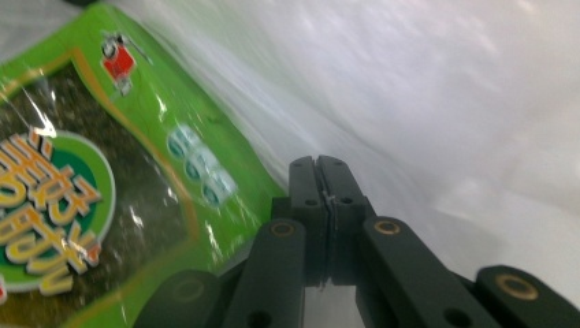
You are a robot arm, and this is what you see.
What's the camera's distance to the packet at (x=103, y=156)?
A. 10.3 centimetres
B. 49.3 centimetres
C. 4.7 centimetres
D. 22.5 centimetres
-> A
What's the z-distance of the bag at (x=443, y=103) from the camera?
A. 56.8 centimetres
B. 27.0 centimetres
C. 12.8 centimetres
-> C
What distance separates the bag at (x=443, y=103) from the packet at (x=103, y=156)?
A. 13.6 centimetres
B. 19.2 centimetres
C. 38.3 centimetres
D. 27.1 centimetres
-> A
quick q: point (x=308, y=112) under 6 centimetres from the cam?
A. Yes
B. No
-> B
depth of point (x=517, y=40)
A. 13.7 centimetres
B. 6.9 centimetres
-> A
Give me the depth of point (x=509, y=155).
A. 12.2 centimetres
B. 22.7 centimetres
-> A
